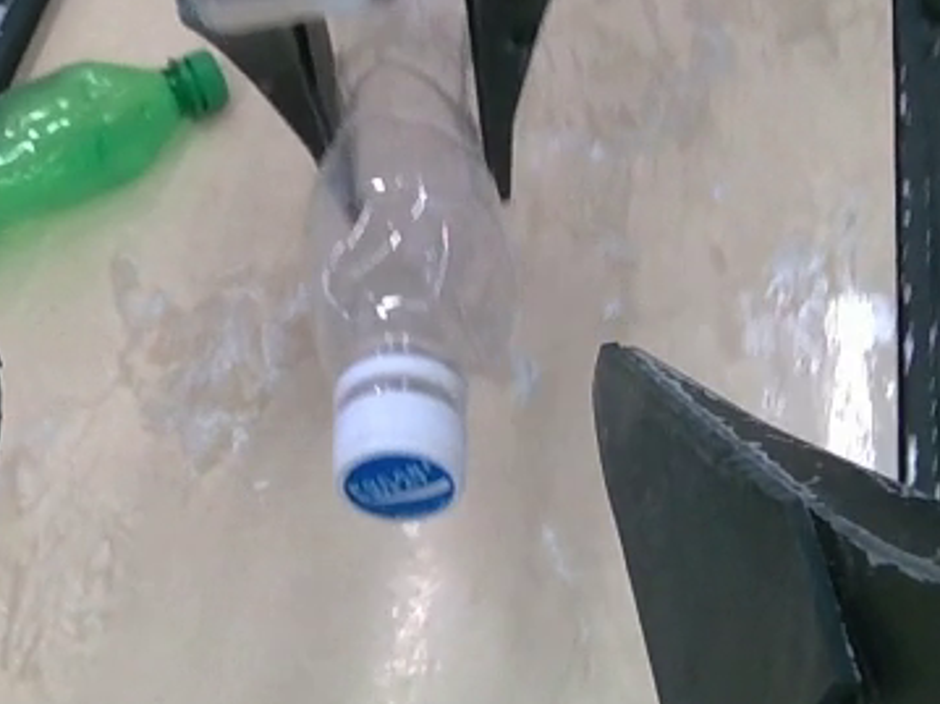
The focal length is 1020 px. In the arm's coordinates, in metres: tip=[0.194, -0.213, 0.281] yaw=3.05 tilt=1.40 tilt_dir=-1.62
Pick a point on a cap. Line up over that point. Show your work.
Cap: pixel (399, 433)
Going straight down, the gripper lands at: (491, 652)
Gap right in the image ≈ 0.002 m
Gap up in the image ≈ 0.017 m
Image right, in the arm's axes = (cos(yaw), sin(yaw)) = (cos(3.05), sin(3.05)) = (-0.996, 0.091)
Image up, in the arm's axes = (-sin(yaw), cos(yaw)) = (-0.091, -0.996)
Move = gap right * image right + gap up * image up = 0.002 * (-0.996, 0.091) + 0.017 * (-0.091, -0.996) = (-0.004, -0.017) m
Goal = tip + move = (0.194, -0.213) + (-0.004, -0.017) = (0.190, -0.230) m
Length of the move = sqrt((-0.004)^2 + (-0.017)^2) = 0.017 m
Lined up already (within 0.02 m)? 0.017 < 0.02, so yes
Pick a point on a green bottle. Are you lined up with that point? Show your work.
Green bottle: pixel (79, 132)
Going straight down, the gripper lands at: (491, 652)
Gap right in the image ≈ -0.166 m
Gap up in the image ≈ 0.221 m
Image right, in the arm's axes = (cos(yaw), sin(yaw)) = (cos(3.05), sin(3.05)) = (-0.996, 0.091)
Image up, in the arm's axes = (-sin(yaw), cos(yaw)) = (-0.091, -0.996)
Move = gap right * image right + gap up * image up = -0.166 * (-0.996, 0.091) + 0.221 * (-0.091, -0.996) = (0.145, -0.235) m
Goal = tip + move = (0.194, -0.213) + (0.145, -0.235) = (0.339, -0.448) m
Length of the move = sqrt(0.145^2 + (-0.235)^2) = 0.276 m
Lined up (within 0.02 m)? 0.276 >= 0.02, so no
